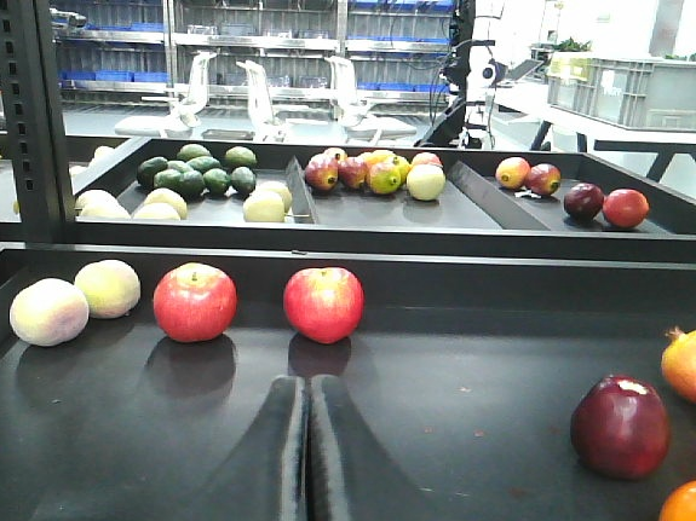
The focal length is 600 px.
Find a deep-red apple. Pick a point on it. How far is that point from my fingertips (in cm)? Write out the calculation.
Where the fingertips would meet: at (307, 423), depth ≈ 12.0 cm
Deep-red apple: at (194, 299), depth ≈ 68.4 cm
Ahead = object depth − fingertip depth = 68.4 − 12.0 = 56.4 cm
Right of the fingertips ≈ -12.8 cm
Down from the fingertips ≈ -0.1 cm
Total distance = √(ahead² + right² + down²) = √(56.4² + (-12.8)² + (-0.1)²) = 57.8 cm
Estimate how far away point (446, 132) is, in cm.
235.0
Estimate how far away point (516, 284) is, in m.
0.82
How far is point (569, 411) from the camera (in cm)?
61.6
